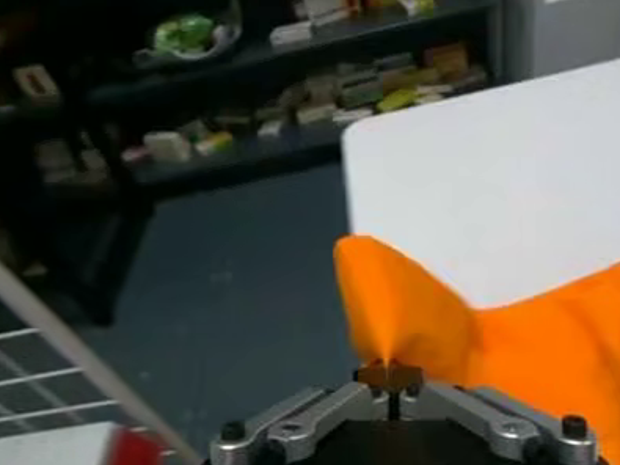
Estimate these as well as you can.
farther target (the spot at pixel (231, 162), the spot at pixel (308, 316)): The spot at pixel (231, 162)
depth of the spot at pixel (118, 145): 6.8 feet
the spot at pixel (443, 90) compared to the spot at pixel (336, 291), nearer: The spot at pixel (336, 291)
the spot at pixel (443, 90)–the spot at pixel (118, 145) distance: 4.1 feet
the spot at pixel (324, 223) distance from viewpoint: 5.7 feet
the spot at pixel (308, 316) to the spot at pixel (336, 291) straight line: 0.4 feet
the spot at pixel (288, 201) → the spot at pixel (324, 223) length: 0.7 feet
the spot at pixel (288, 201) range from camera: 6.2 feet
